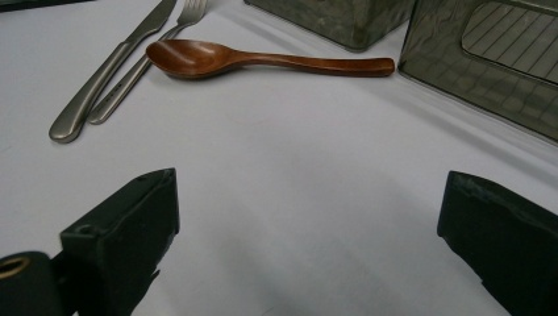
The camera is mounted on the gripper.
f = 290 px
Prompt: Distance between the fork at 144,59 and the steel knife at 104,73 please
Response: Roughly 0.03 m

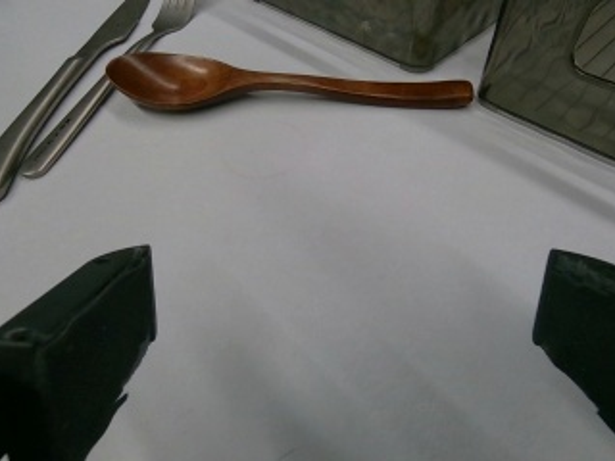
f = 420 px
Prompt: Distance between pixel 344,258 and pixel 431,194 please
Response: Roughly 0.05 m

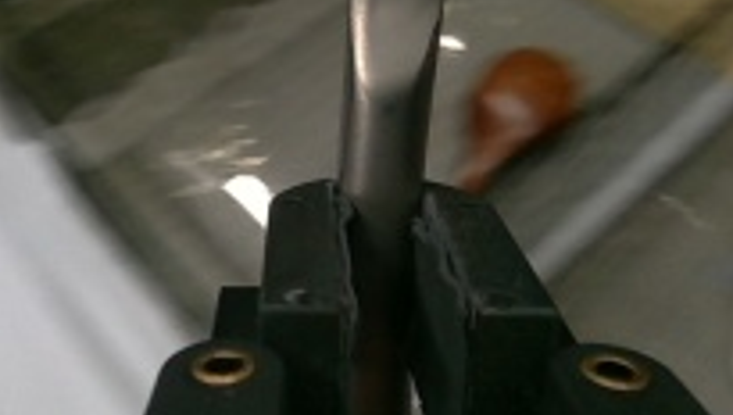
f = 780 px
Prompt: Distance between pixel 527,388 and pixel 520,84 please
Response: Roughly 0.26 m

